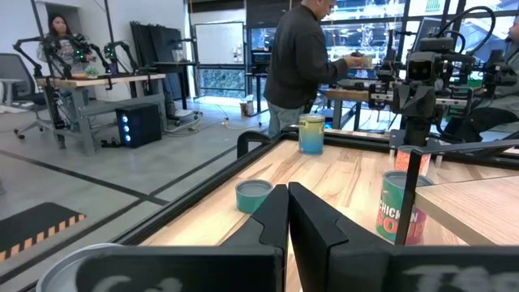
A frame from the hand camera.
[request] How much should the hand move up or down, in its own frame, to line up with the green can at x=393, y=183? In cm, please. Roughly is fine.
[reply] 11 centimeters down
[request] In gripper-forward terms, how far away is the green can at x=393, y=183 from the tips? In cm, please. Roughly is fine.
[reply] 23 centimeters
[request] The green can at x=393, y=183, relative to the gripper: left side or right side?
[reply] right
